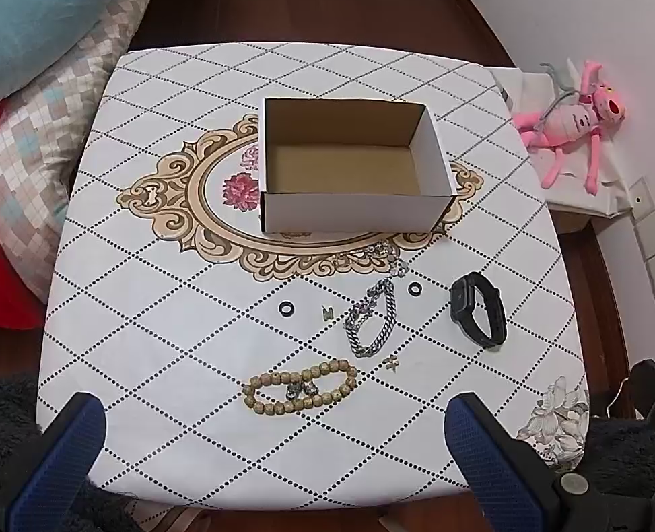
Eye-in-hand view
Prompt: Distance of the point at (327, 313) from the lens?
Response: 0.380 m

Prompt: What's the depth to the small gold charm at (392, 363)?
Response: 0.370 m

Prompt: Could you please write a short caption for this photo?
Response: Assorted jewelry and accessories are laid out around an open container on a patterned tablecloth.

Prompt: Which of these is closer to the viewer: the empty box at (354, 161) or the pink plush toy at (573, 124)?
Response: The empty box

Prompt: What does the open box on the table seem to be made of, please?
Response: Cardboard, white on the outside

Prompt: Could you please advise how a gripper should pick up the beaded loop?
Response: Grip a few beads gently and lift slowly, so the string isn't strained and nothing resting within it gets dragged along.

